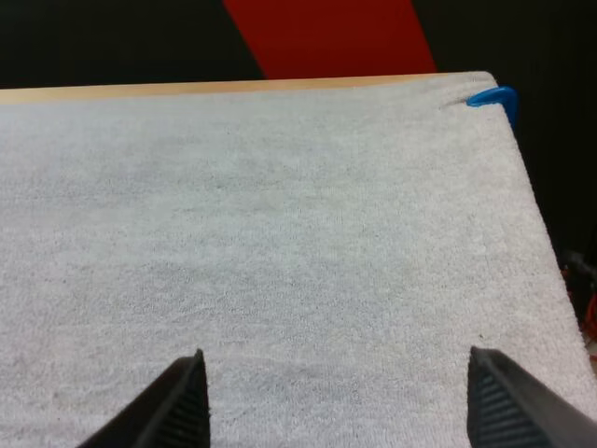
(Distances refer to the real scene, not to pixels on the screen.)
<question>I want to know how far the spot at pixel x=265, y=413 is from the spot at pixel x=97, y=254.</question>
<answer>Around 22.6 centimetres.</answer>
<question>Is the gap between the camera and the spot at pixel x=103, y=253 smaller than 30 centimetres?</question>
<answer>no</answer>
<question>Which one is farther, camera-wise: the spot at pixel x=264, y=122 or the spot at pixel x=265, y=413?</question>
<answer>The spot at pixel x=264, y=122 is further away.</answer>
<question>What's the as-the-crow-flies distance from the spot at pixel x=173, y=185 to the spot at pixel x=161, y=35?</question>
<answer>Looks like 54.1 centimetres.</answer>
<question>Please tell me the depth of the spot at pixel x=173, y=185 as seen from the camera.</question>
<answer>56.8 centimetres or so.</answer>
